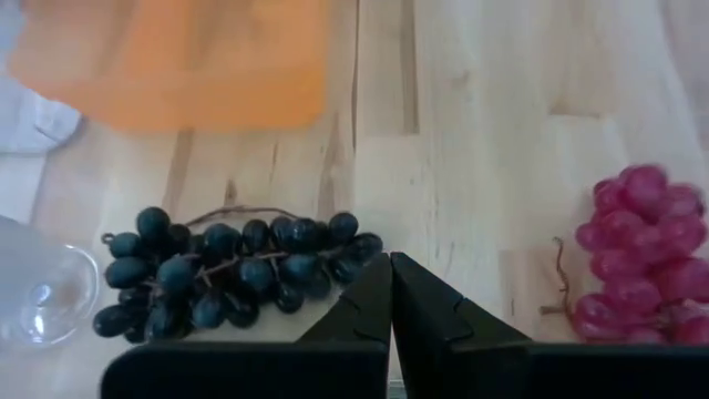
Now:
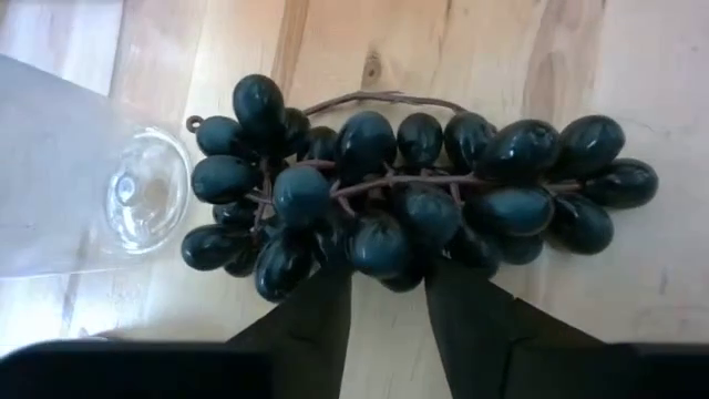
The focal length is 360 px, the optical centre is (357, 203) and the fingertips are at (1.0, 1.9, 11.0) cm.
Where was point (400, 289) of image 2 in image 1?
[243, 326]
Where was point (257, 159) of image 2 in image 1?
[152, 257]
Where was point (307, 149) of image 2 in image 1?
[188, 247]
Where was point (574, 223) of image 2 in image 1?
[341, 270]
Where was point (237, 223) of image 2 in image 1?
[136, 302]
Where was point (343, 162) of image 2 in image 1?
[204, 254]
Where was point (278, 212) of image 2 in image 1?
[163, 291]
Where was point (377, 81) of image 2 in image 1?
[234, 200]
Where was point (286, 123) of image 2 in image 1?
[172, 234]
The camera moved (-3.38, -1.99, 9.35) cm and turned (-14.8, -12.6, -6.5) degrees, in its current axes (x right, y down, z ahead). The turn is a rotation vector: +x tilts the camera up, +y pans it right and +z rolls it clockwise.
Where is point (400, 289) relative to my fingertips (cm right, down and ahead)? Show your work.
Match in image 1: (243, 326)
Lens distortion: small
Corrected for the turn = (243, 326) rotated by (14.8, 12.6, 6.5) degrees = (322, 217)
Disparity in x = 322 - 400 = -78 px
Pixels from centre = 322 - 357 = -35 px
Depth = (focal length * move right - pixels from centre * move ahead) / disparity = (360 * (-3.38) - (-35) * 9.35) / (-78) = (-1216.8 - (-327.25)) / (-78) = -889.55 / (-78) = 11.4 cm
Right of the camera = (x - centre x) * depth / focal length = (400 - 357) * 11.4 / 360 = 1.4 cm
Down from the camera = (y - centre y) * depth / focal length = (289 - 203) * 11.4 / 360 = 2.7 cm
Offset = (right, down, depth) - fingertips = (1.4, 2.7, 11.4) - (1.0, 1.9, 11.0) = (0.4, 0.8, 0.4) cm
Would the fingertips close on that exact spot? yes
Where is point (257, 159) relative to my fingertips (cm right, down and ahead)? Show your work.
Match in image 1: (152, 257)
Lens distortion: small, but the parallax is too slight for a reliable depth
Depth ≈ 12.6 cm
Right of the camera = (x - centre x) * depth / focal length = (257 - 357) * 12.6 / 360 = -3.5 cm
Down from the camera = (y - centre y) * depth / focal length = (159 - 203) * 12.6 / 360 = -1.5 cm
Offset = (right, down, depth) - fingertips = (-3.5, -1.5, 12.6) - (1.0, 1.9, 11.0) = (-4.5, -3.4, 1.6) cm
Would the fingertips close on that exact spot? no
